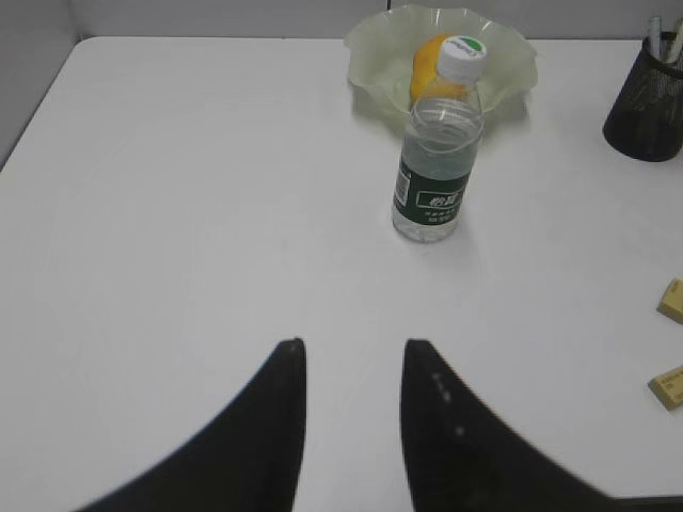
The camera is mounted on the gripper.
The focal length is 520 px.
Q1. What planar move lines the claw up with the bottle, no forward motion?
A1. 7 centimeters to the right, then 1 centimeter up.

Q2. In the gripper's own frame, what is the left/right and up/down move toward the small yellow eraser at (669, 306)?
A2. Go 25 centimeters to the right and 12 centimeters down.

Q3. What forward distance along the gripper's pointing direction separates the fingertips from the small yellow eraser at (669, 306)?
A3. About 26 centimeters.

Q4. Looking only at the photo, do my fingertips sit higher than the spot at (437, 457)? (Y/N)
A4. Y.

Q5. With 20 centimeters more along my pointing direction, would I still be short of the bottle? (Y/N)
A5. Y.

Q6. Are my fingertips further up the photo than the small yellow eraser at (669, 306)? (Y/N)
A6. N.

